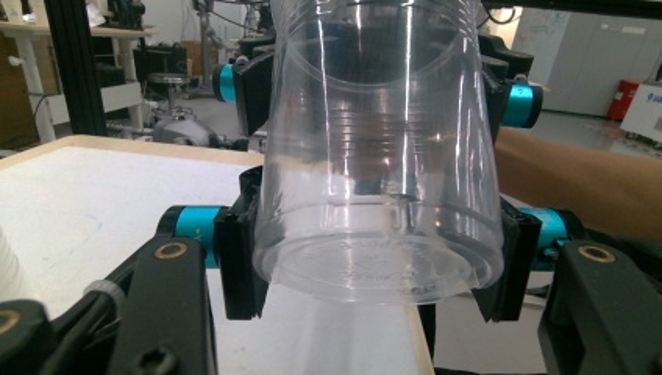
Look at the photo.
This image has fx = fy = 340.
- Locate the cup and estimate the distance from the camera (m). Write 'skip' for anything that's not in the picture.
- (375, 157), 0.076 m
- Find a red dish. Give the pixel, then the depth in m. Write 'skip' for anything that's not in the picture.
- skip
